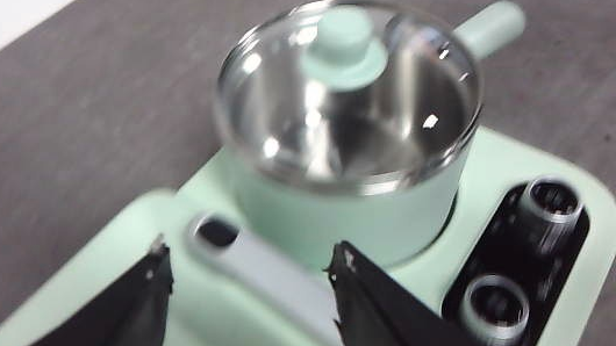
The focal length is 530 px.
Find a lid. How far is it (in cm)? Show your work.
Pixel: (320, 69)
Edge pixels: (218, 88), (480, 105)
Apparent size = √((480 − 218)² + (105 − 88)²) = 263 px
Physical size ≈ 15.4 cm
Distance from the camera = focal length × physical size ÷ apparent size = 530 × 15.4 ÷ 263 = 31.0 cm
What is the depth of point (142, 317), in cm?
9.8
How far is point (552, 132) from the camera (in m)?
0.46
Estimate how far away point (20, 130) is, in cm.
54.3
